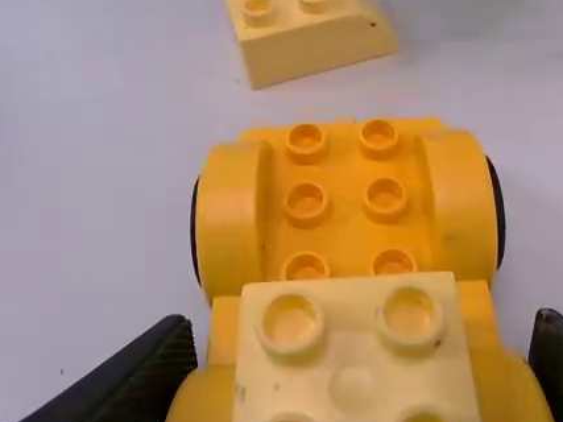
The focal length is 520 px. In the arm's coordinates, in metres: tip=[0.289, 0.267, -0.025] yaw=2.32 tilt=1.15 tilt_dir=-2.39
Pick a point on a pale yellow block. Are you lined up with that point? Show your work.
Pale yellow block: pixel (354, 389)
Going straight down, the gripper lands at: (361, 340)
Offset right in the picture ≈ -0.001 m
Offset up in the picture ≈ -0.016 m
Picture right, in the arm's axes = (cos(yaw), sin(yaw)) = (cos(2.32), sin(2.32)) = (-0.681, 0.732)
Picture up, in the arm's axes = (-sin(yaw), cos(yaw)) = (-0.732, -0.681)
Move = offset right × picture right + offset up × picture up = -0.001 × (-0.681, 0.732) + (-0.016) × (-0.732, -0.681) = (0.012, 0.010) m
Goal = tip + move = (0.289, 0.267) + (0.012, 0.010) = (0.301, 0.277) m
Distance to move = √(0.012² + 0.010²) = 0.016 m
Lined up (within 0.02 m)? 0.016 < 0.02, so yes
